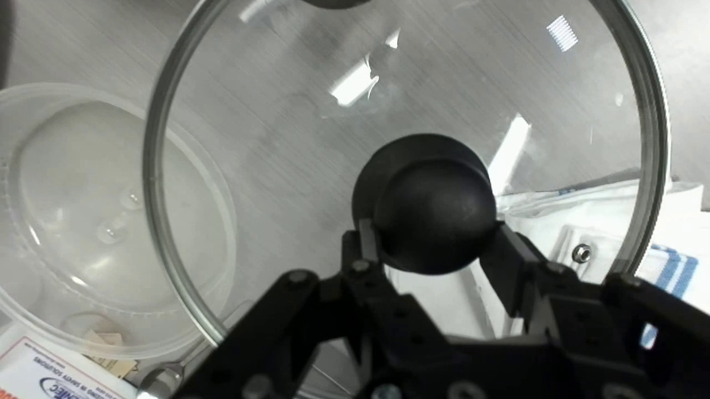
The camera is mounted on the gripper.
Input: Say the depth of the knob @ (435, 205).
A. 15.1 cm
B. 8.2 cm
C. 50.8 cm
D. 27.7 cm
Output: A
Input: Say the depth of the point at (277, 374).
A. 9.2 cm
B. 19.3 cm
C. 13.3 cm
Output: A
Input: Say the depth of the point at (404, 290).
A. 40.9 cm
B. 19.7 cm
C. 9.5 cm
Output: A
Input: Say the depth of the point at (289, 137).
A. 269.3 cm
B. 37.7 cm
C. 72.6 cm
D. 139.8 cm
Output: B
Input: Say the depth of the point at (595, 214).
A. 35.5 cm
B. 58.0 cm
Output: A
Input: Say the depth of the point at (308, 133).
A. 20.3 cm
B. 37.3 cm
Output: B
